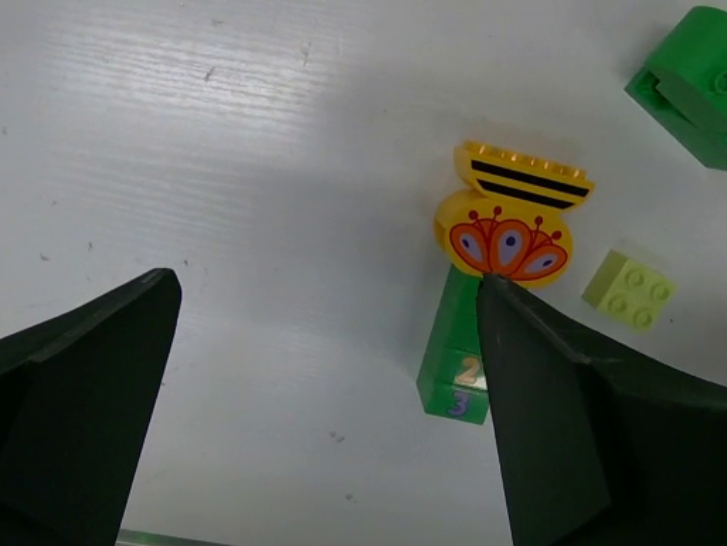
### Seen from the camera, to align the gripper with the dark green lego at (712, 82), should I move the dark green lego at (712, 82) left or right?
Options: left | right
left

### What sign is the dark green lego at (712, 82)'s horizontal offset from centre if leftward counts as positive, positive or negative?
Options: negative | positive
negative

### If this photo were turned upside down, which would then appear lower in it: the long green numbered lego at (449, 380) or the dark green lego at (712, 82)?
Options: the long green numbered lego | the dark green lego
the dark green lego

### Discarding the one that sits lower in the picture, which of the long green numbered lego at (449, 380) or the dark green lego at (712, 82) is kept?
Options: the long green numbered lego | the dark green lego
the dark green lego

